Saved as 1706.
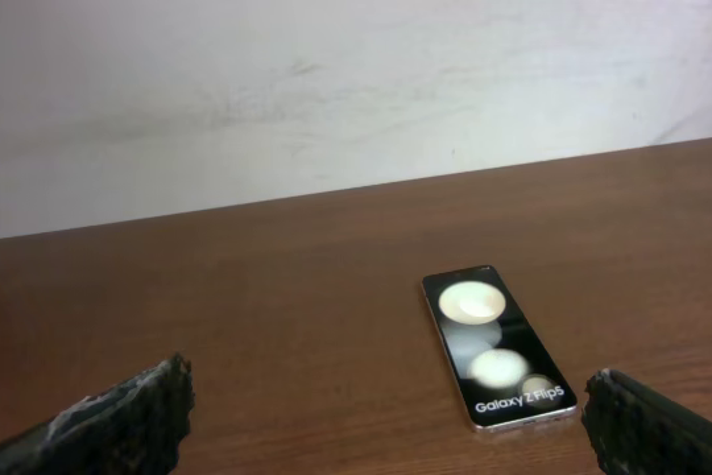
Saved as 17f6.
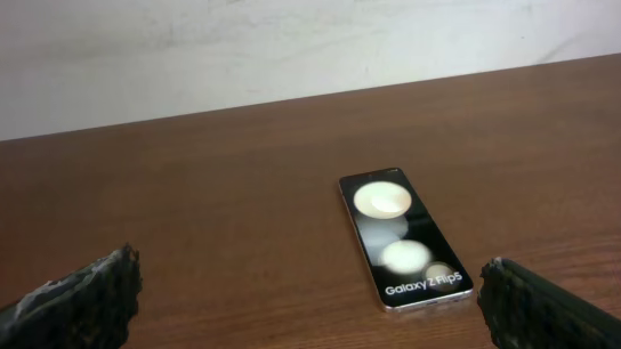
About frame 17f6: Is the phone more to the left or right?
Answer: right
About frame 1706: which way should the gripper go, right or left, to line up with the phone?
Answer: right
